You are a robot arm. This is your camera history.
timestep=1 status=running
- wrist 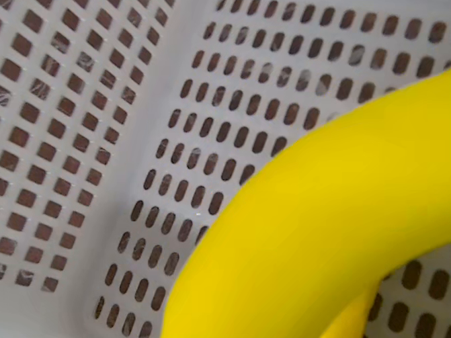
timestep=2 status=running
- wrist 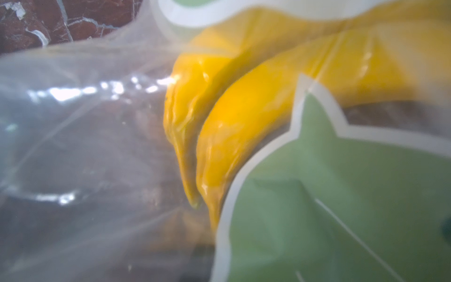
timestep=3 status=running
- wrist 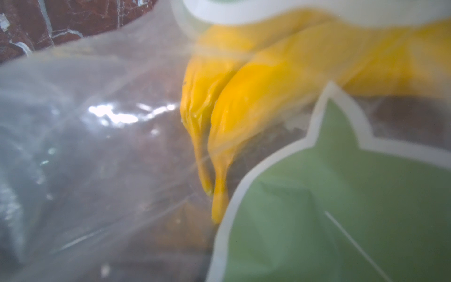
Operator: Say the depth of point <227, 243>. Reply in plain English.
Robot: The estimated depth of point <227, 243> from the camera is 7.0 cm.
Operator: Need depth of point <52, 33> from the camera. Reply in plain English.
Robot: The depth of point <52, 33> is 16.6 cm.
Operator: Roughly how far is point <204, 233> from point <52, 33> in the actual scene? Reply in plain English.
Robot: From point <204, 233> to point <52, 33> it is 24.0 cm.
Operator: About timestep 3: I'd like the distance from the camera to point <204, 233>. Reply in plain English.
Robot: Looking through the camera, point <204, 233> is about 9.9 cm away.
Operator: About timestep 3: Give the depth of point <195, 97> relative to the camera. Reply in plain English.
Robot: From where the picture was taken, point <195, 97> is about 8.5 cm away.
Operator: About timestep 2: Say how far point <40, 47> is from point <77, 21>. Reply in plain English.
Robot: Point <40, 47> and point <77, 21> are 4.9 cm apart.
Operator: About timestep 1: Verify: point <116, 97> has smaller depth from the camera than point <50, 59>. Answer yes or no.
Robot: Yes
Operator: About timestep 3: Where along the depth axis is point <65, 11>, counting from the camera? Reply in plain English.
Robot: Point <65, 11> sits 16.9 cm from the camera.
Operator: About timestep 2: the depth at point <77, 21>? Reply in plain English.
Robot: Seen from the camera, point <77, 21> lies at a depth of 16.4 cm.
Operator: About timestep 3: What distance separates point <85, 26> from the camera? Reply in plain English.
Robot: Point <85, 26> lies at roughly 15.9 cm from the camera.
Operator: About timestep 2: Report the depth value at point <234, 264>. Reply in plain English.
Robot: Relative to the camera, point <234, 264> sits at a depth of 6.7 cm.
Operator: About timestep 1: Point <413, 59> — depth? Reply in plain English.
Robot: Measured from the camera, point <413, 59> is 19.8 cm away.
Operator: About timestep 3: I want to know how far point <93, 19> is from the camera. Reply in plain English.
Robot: Looking through the camera, point <93, 19> is about 15.9 cm away.
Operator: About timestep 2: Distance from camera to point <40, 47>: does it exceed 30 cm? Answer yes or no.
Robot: No
